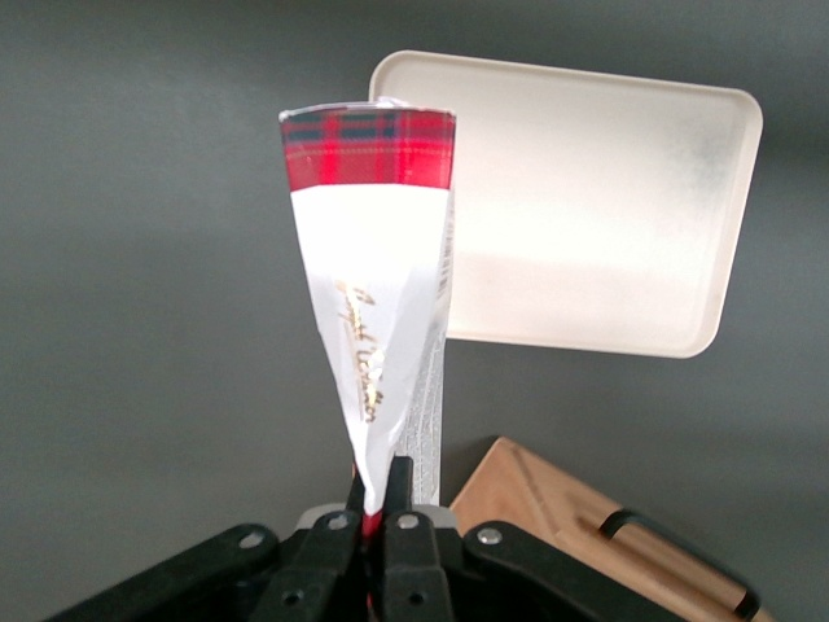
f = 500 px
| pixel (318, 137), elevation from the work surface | 383 millimetres |
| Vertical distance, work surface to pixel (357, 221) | 387 millimetres |
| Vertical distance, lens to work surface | 509 millimetres |
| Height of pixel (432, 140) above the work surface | 385 millimetres |
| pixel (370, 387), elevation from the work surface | 391 millimetres |
